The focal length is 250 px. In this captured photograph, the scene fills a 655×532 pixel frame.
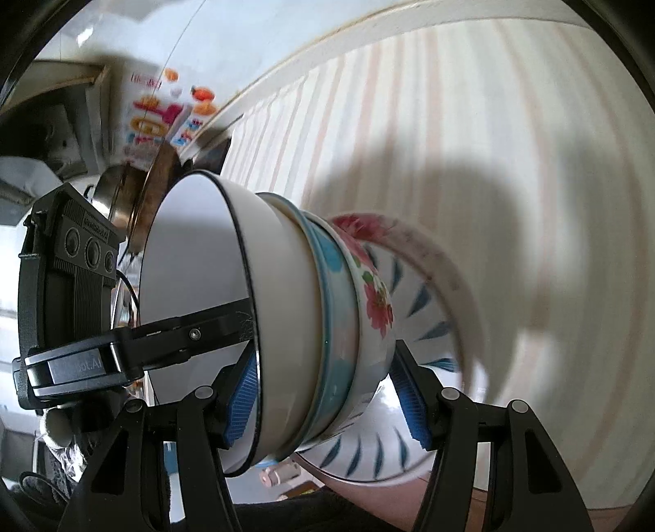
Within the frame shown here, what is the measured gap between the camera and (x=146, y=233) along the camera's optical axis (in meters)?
0.452

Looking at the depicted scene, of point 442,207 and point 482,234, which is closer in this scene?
point 482,234

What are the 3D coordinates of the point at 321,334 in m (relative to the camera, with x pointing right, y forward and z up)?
(-0.002, 0.082, -0.018)

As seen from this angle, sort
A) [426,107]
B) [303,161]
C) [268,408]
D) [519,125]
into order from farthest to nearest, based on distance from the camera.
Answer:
[303,161] → [426,107] → [519,125] → [268,408]

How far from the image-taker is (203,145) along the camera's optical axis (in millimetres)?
640

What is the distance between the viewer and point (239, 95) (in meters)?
0.413

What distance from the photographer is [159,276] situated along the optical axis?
143 mm

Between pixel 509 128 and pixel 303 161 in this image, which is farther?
pixel 303 161

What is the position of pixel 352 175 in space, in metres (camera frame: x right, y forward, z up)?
(0.023, 0.228, 0.098)

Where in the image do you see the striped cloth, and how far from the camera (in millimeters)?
(512, 123), 128 millimeters

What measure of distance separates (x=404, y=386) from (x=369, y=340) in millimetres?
24

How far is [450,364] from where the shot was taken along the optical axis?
0.480ft

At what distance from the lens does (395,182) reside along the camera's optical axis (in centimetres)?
19.6

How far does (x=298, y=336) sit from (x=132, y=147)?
3.513 feet

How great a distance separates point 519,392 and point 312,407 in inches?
5.24

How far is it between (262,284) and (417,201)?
15.5cm

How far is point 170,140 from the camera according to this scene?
0.631m

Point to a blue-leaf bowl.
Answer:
[425,312]

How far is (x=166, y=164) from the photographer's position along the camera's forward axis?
42.2cm
